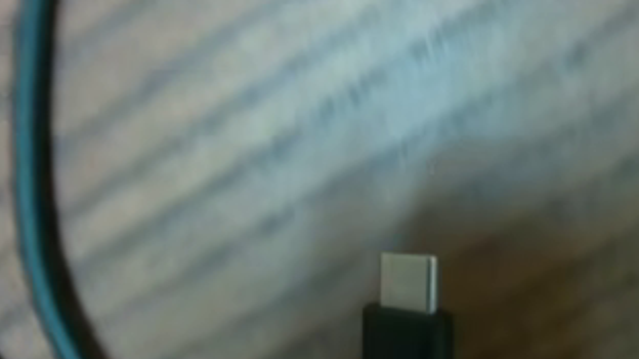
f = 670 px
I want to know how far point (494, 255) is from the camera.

3.8 inches

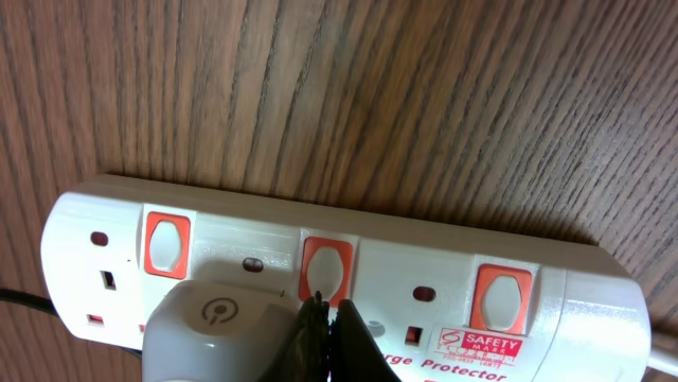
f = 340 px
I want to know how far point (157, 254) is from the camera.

4.5 inches

